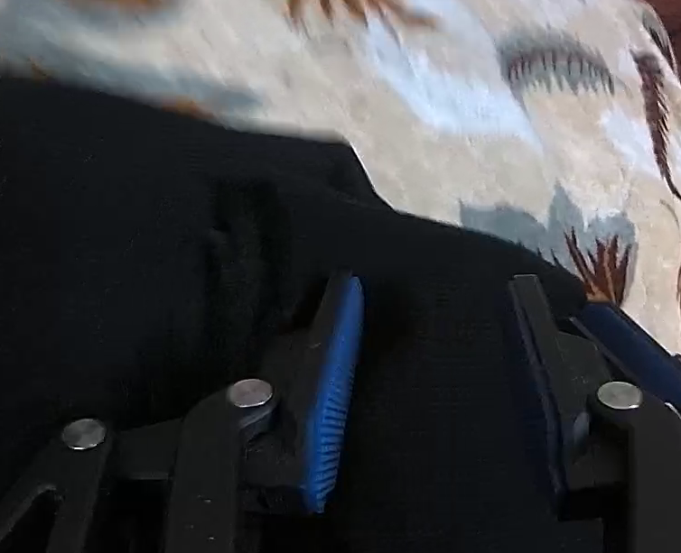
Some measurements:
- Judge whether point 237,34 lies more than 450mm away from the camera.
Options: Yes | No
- No
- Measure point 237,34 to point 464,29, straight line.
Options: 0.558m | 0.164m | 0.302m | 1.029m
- 0.164m
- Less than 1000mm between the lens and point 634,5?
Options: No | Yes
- Yes
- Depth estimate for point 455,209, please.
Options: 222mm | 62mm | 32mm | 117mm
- 222mm
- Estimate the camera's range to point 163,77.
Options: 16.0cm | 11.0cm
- 16.0cm
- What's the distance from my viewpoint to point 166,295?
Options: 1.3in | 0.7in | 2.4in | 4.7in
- 4.7in
